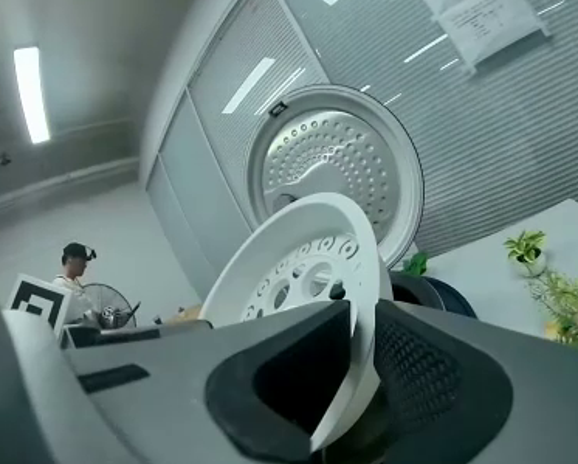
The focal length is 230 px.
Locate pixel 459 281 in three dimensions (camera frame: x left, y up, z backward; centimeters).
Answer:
(-38.7, -13.5, -45.7)

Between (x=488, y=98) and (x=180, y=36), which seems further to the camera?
(x=180, y=36)

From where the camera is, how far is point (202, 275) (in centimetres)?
299.9

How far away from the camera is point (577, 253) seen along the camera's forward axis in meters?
0.231

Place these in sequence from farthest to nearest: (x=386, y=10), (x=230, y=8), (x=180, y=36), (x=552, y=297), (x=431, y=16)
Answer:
(x=180, y=36), (x=230, y=8), (x=386, y=10), (x=431, y=16), (x=552, y=297)

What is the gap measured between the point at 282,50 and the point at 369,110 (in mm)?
1097

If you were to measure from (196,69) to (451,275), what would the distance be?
204.6 cm

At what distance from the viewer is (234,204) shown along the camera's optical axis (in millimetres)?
1806

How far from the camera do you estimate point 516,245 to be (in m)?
0.308

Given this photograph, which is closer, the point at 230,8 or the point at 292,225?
the point at 292,225

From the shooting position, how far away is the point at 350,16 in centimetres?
70.0

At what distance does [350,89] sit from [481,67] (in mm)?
727

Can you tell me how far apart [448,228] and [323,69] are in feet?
2.986

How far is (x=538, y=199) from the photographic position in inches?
20.81

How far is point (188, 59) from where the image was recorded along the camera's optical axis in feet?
5.220

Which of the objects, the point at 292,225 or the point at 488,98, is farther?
the point at 488,98

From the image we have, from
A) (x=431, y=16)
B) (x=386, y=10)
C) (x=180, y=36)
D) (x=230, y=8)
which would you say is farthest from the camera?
(x=180, y=36)

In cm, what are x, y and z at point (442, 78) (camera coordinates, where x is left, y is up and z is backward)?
(-52.2, 54.4, -59.1)

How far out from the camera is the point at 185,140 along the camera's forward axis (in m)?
2.019

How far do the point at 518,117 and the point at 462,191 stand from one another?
0.354m

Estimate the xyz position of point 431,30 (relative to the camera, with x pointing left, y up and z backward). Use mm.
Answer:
(-466, 718, -530)

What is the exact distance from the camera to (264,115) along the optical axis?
0.312 meters

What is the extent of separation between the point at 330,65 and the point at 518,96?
2.576ft
